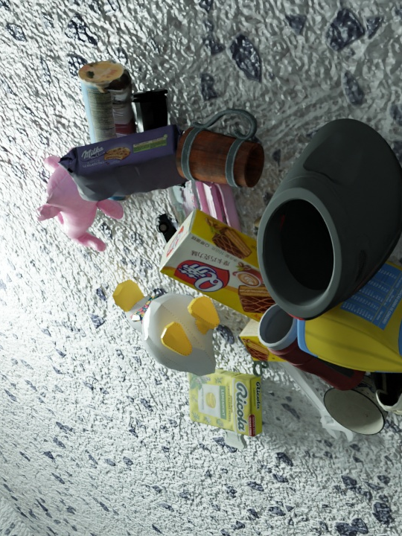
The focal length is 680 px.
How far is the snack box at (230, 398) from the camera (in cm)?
142.9
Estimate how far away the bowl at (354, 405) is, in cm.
120.9
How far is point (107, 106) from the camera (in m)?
1.079
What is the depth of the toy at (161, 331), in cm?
134.0
